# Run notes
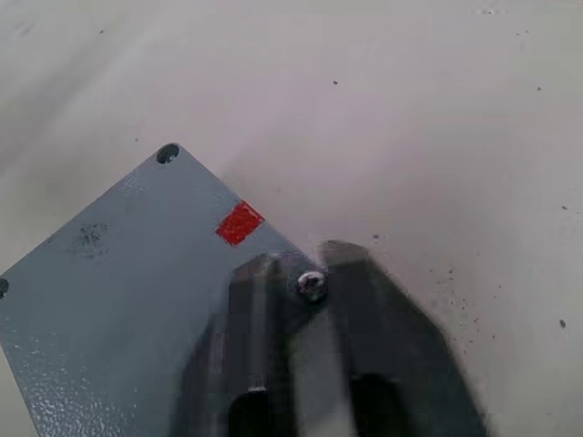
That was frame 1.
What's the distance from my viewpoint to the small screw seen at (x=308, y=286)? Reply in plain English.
9.8 cm, roughly.
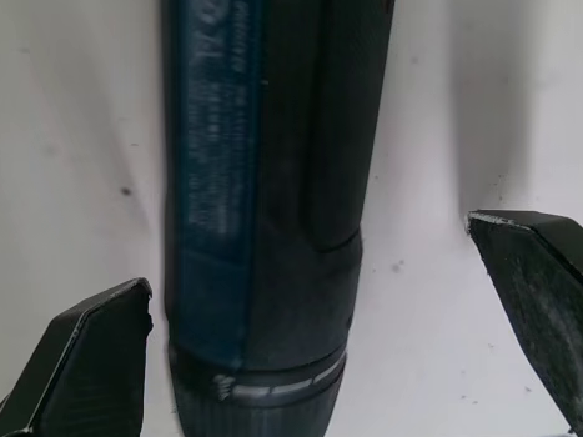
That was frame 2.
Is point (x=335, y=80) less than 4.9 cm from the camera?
No
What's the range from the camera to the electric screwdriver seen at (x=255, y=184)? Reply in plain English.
7.7 cm.
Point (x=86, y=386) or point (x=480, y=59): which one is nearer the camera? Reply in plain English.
Point (x=86, y=386), it seems.
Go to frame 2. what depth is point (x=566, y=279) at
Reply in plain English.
7.2 cm.
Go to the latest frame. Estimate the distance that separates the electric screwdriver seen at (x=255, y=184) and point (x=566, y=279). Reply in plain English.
It's about 4.8 cm.
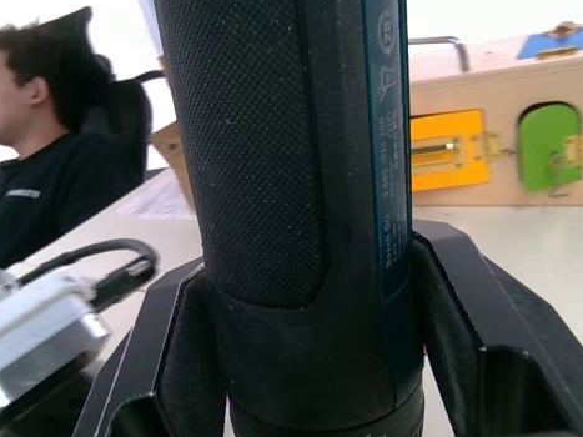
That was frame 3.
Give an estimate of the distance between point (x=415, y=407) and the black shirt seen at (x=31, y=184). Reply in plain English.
~104.9 cm
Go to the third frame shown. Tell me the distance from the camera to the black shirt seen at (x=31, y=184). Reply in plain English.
That's 97.3 cm.
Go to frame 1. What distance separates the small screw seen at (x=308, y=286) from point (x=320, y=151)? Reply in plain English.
Looks like 10.4 cm.
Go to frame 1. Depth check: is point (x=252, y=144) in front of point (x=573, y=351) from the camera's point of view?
No
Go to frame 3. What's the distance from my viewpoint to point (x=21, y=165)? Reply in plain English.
I'd say 102.7 cm.
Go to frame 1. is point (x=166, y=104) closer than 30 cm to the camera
Yes
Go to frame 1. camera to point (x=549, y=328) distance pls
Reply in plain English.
Point (x=549, y=328) sits about 13.9 cm away.
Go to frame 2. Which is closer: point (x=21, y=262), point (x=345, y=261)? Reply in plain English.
Closer: point (x=345, y=261)
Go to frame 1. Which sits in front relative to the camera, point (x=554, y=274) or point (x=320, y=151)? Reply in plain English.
Point (x=554, y=274) is closest.
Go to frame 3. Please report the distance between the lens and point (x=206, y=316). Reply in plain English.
The camera is 8.4 cm from point (x=206, y=316).
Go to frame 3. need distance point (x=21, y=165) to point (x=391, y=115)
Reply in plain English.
approx 113.3 cm
